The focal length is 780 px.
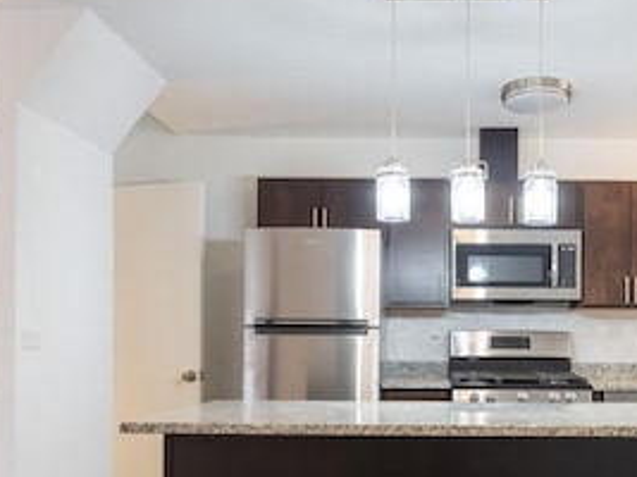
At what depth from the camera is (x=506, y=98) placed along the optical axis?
3628mm

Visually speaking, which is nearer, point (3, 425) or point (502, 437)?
point (502, 437)

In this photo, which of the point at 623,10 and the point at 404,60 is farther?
the point at 404,60

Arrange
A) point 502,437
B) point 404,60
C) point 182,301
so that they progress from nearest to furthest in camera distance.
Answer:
point 502,437 → point 404,60 → point 182,301

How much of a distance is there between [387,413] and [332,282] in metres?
1.96

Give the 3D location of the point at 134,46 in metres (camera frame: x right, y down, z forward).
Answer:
(-0.76, -0.81, 3.70)

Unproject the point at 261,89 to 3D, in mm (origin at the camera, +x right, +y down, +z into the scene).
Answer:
(-263, -735, 4195)

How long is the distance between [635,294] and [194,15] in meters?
2.81

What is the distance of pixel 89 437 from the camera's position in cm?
375

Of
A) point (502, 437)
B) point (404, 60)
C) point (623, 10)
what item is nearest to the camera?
point (502, 437)

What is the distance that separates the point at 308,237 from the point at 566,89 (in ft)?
5.34

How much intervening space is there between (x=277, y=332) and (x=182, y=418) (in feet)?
6.55

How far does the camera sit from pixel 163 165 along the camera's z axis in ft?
17.0

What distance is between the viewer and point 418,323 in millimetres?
4859

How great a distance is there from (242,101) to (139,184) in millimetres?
952

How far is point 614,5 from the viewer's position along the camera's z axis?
296 centimetres

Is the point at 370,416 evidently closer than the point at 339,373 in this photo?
Yes

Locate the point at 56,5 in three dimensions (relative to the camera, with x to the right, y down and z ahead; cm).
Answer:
(-98, -87, 336)

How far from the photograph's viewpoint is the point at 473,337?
15.5ft

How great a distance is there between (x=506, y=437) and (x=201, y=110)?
294 centimetres

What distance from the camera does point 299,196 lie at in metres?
4.69

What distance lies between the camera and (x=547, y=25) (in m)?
3.17

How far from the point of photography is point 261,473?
234 centimetres
